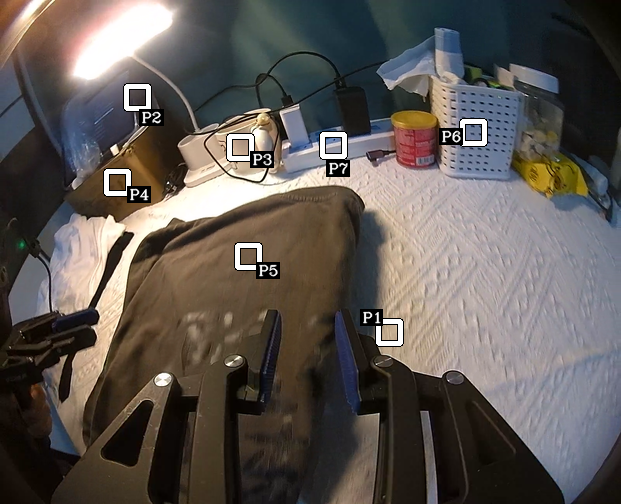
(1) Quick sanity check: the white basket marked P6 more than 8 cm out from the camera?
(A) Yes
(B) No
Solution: A
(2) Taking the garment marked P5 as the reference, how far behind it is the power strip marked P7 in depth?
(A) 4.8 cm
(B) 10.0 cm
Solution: B
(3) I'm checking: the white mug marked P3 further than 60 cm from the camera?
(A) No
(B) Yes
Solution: A
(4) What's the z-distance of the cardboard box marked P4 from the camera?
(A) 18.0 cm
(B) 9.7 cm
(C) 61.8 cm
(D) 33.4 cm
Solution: D
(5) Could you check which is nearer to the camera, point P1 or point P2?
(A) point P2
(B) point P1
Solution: B
